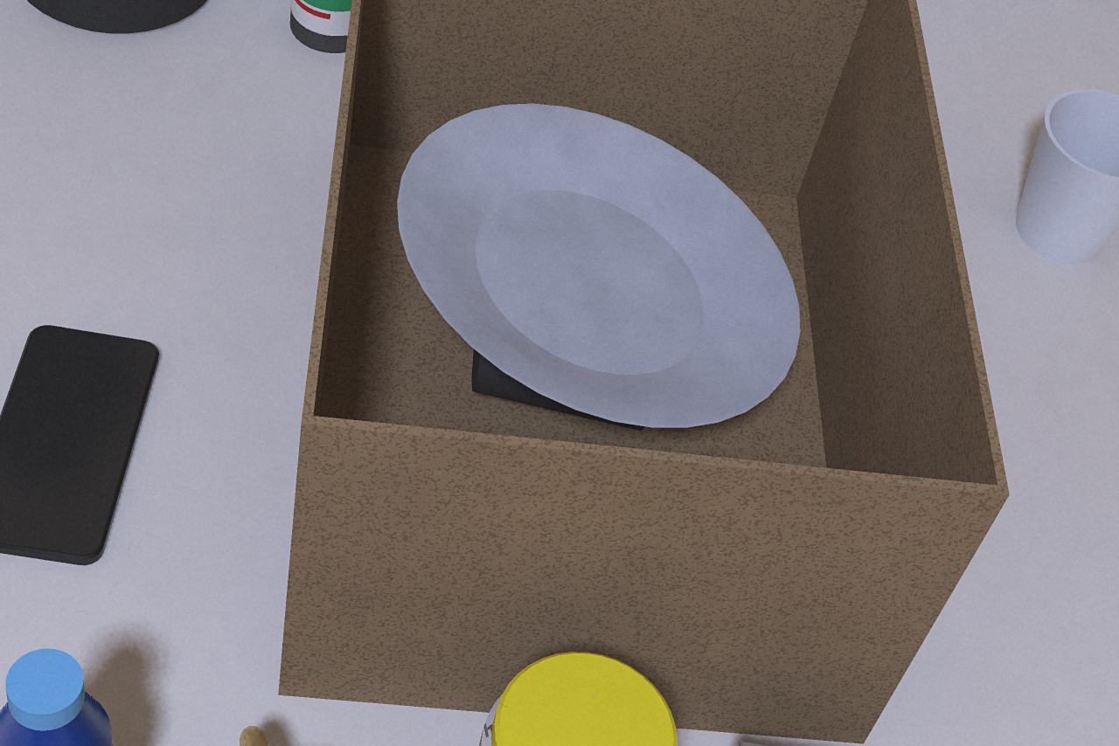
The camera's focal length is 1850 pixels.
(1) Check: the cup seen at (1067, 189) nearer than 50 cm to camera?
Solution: no
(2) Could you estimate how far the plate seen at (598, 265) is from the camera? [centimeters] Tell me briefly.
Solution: Around 100.7 cm.
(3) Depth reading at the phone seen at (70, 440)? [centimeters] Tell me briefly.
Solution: About 98.4 cm from the camera.
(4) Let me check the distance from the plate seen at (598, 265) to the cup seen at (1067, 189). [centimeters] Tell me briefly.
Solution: About 33.7 cm, straight-line.
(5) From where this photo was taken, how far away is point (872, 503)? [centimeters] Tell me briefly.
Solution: Roughly 79.1 cm.
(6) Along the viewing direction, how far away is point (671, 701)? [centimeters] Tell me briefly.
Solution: It's roughly 92.0 cm from the lens.
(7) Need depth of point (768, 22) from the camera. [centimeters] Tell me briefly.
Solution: Somewhere near 109.2 cm.
